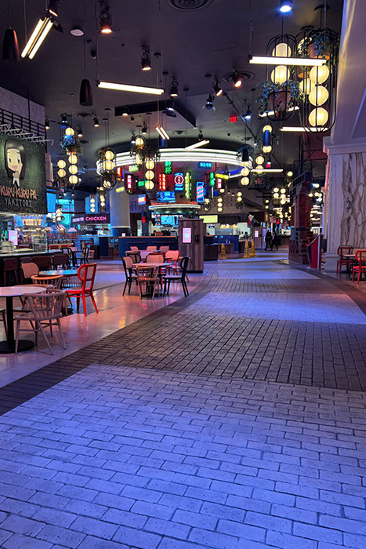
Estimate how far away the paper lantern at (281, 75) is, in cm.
584.6
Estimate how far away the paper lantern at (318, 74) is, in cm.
545.3
